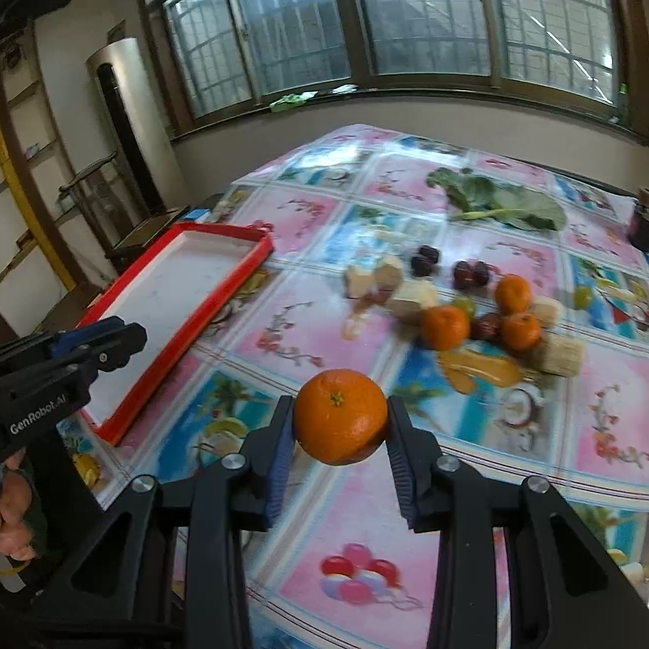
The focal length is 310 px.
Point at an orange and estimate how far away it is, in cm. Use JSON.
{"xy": [340, 415], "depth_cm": 10.1}
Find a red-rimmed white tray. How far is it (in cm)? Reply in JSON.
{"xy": [173, 289], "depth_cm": 35.7}
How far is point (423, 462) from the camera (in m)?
0.080
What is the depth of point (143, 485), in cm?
6.3
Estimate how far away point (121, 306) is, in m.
0.359
